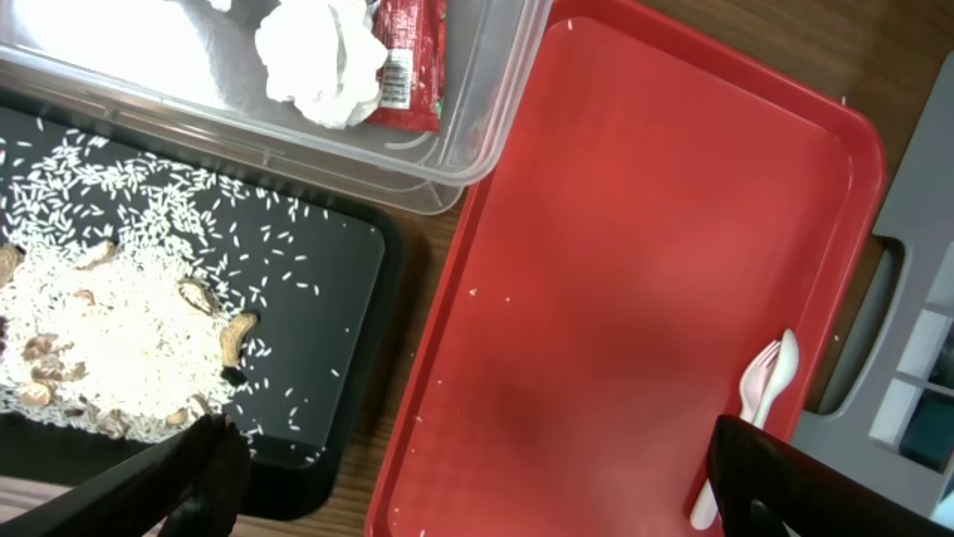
the red wrapper up/down offset (gripper frame) - up 7.7 cm
closer object to fingertips the red plastic serving tray seen at x=671, y=214 vs the black tray seen at x=322, y=333 - the black tray
TCP lateral offset to the red wrapper - left 3.9 cm
